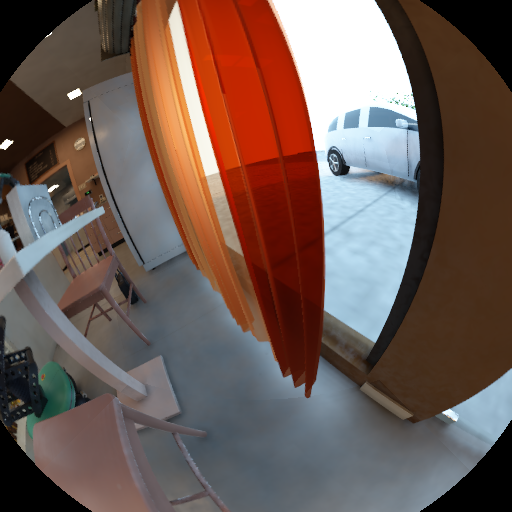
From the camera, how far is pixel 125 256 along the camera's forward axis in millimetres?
2202

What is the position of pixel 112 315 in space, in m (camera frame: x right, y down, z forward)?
(-1.173, 0.486, 1.118)

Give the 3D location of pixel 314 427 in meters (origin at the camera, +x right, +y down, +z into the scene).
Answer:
(0.196, 0.575, 0.399)

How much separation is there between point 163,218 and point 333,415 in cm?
178.0

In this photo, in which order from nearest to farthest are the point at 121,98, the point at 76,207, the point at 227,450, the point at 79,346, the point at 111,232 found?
the point at 79,346
the point at 227,450
the point at 76,207
the point at 121,98
the point at 111,232

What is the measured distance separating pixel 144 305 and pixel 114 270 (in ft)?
1.38

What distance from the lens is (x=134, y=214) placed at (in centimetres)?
132.7

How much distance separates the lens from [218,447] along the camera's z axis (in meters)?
0.38

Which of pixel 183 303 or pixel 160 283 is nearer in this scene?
pixel 183 303

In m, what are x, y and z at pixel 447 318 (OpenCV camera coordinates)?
(0.319, 0.104, 0.171)

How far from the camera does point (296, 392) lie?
534 millimetres

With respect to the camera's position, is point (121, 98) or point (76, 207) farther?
point (121, 98)

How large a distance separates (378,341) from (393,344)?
0.10 meters

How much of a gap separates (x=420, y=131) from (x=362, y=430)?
0.79m

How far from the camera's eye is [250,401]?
1.759 feet

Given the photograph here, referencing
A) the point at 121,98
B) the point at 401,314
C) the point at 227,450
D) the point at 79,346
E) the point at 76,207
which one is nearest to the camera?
the point at 401,314

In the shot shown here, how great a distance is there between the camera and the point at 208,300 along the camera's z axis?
3.573 feet

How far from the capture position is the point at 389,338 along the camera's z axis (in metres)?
0.35

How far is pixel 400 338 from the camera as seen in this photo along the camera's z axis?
0.28 meters

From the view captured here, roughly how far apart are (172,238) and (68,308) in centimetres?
116.5

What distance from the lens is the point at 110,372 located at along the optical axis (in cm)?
42.6

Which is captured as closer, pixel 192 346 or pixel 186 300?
pixel 192 346

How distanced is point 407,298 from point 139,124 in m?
1.94
